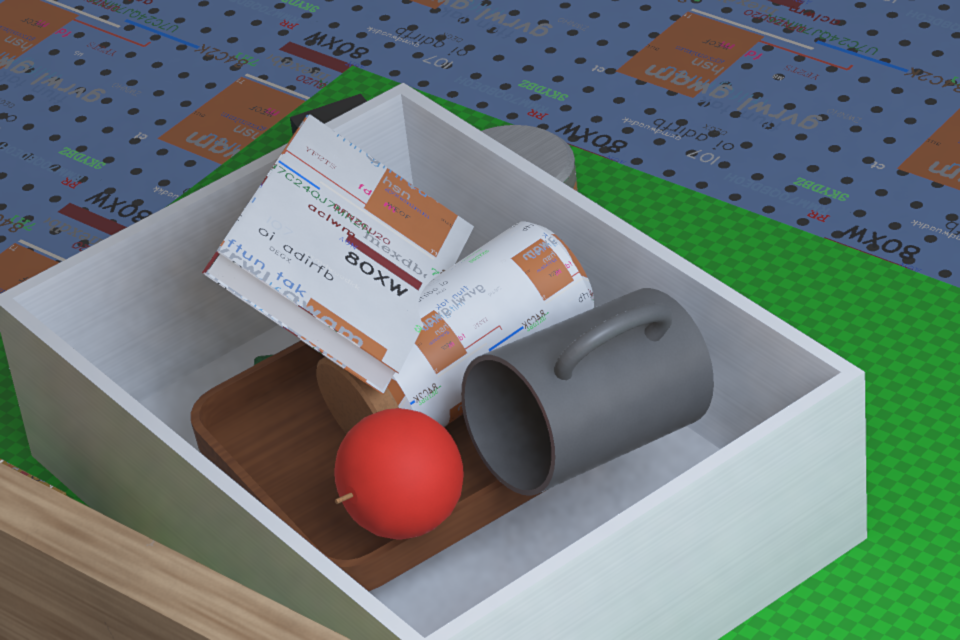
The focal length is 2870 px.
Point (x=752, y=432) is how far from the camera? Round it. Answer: It's roughly 5 ft from the lens.
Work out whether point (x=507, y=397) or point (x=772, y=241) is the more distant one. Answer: Point (x=772, y=241), it's more distant.
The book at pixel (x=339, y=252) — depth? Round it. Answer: Around 5 ft.
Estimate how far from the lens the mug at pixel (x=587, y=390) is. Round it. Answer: Around 5 ft.
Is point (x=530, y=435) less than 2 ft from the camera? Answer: No
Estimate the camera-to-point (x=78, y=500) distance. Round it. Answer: Point (x=78, y=500) sits about 6 ft away.
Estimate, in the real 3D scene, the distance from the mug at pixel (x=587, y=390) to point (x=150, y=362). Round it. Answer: About 1 ft.
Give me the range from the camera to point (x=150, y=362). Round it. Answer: I'd say 6 ft.
